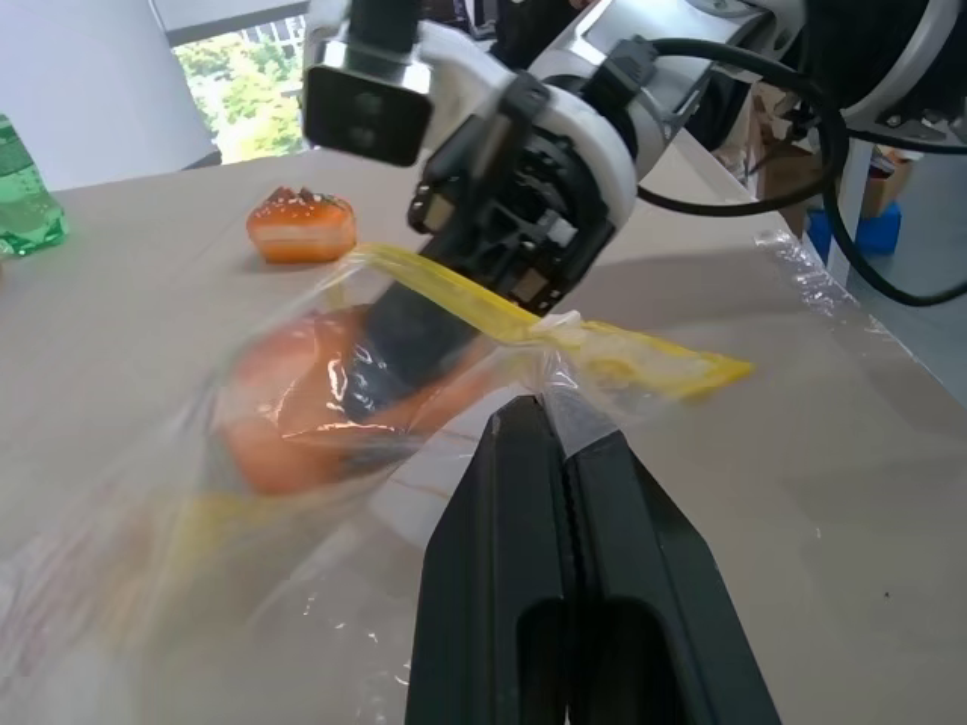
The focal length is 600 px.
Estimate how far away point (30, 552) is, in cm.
20.9
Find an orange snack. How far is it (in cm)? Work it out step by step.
Pixel: (299, 227)
Opposite edges: (247, 225), (354, 225)
Size in the image = 354 - 247 = 107 px
Actual size ~ 7.2 cm
Distance from the camera = focal length * actual size / size in the image = 600 * 7.2 / 107 = 40.4 cm
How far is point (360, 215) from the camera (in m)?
0.46
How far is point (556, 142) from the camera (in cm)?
17.2
